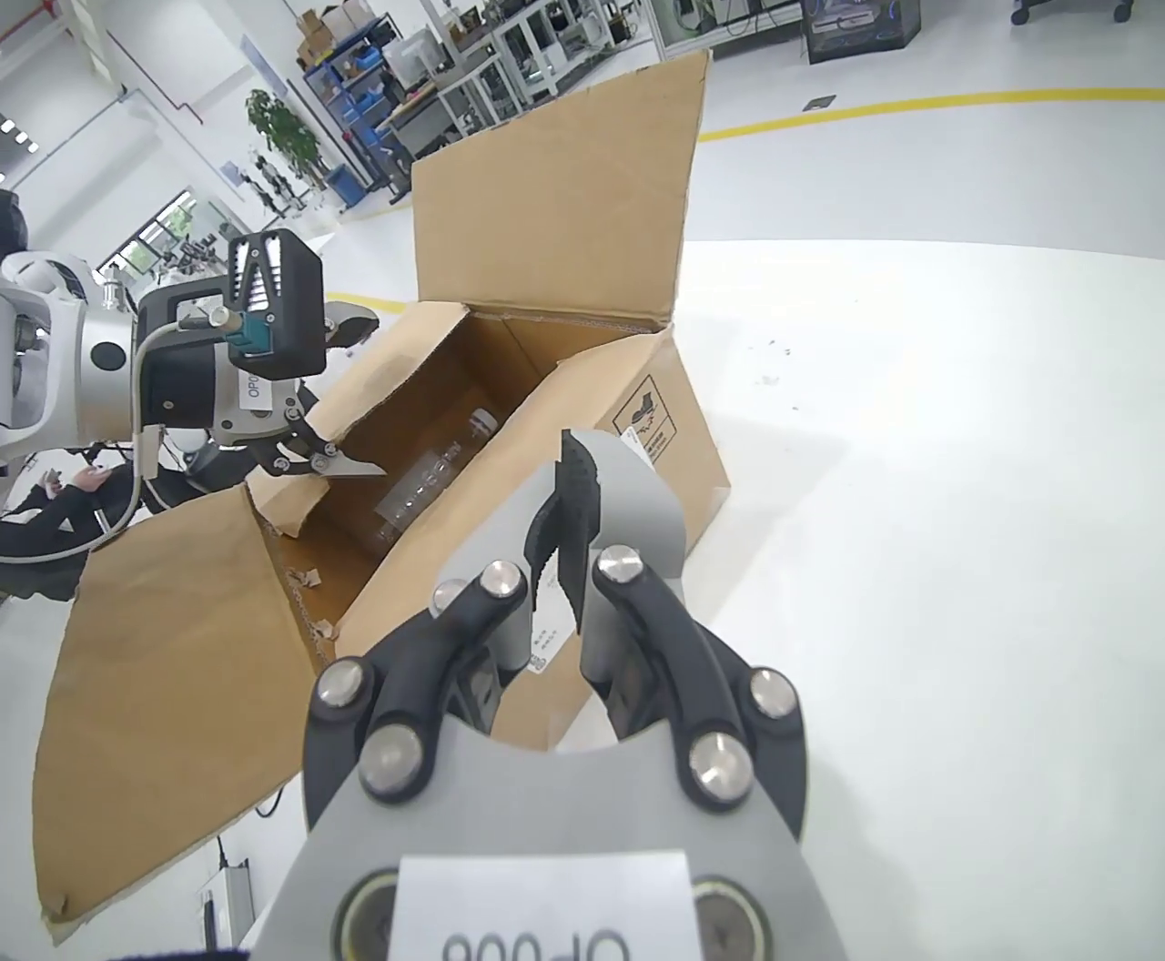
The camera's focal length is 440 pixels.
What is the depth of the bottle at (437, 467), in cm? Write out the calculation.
Real size ≈ 16.8 cm
Endpoints: (372, 539), (488, 412)
Size in pixels = sqrt((488 - 372)^2 + (539 - 412)^2) = 172 px
Distance = focal length * real size / size in pixels = 440 * 16.8 / 172 = 43.0 cm
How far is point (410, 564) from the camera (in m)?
0.255
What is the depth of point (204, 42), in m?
4.797
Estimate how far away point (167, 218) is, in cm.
538.3
